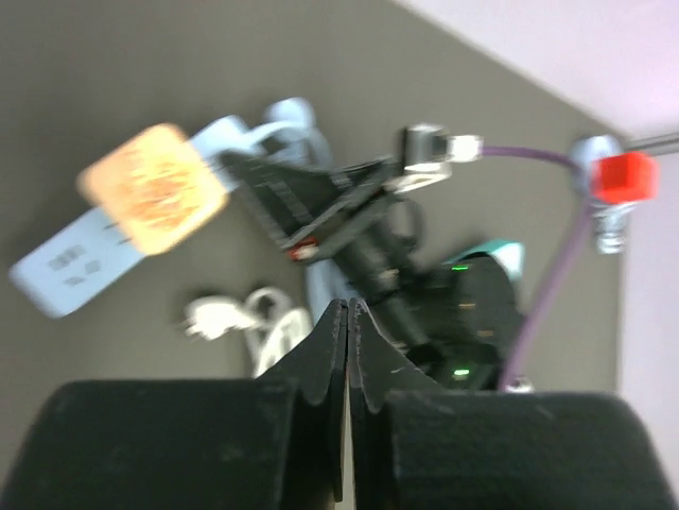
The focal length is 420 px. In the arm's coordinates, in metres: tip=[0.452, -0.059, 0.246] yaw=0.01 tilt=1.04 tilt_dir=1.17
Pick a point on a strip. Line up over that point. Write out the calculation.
Strip: at (57, 266)
Spot straight below the gripper: (193, 290)
Error right in the image ~ -0.093 m
Error up in the image ~ 0.019 m
Image right, in the arm's axes = (cos(yaw), sin(yaw)) = (cos(0.01), sin(0.01)) = (1.000, 0.010)
Image up, in the arm's axes = (-sin(yaw), cos(yaw)) = (-0.010, 1.000)
Move = error right * image right + error up * image up = -0.093 * (1.000, 0.010) + 0.019 * (-0.010, 1.000) = (-0.093, 0.018) m
Goal = tip + move = (0.452, -0.059) + (-0.093, 0.018) = (0.359, -0.041) m
Length of the move = sqrt((-0.093)**2 + 0.018**2) = 0.095 m
Lined up already (within 0.02 m)? 0.095 >= 0.02, so no
